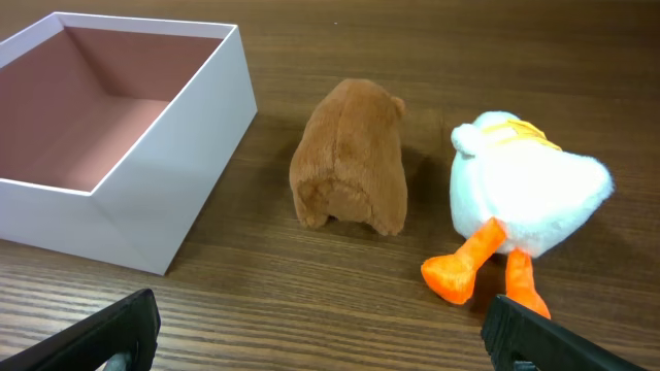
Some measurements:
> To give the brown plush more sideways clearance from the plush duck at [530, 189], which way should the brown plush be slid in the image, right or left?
left
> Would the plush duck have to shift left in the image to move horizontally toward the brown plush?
yes
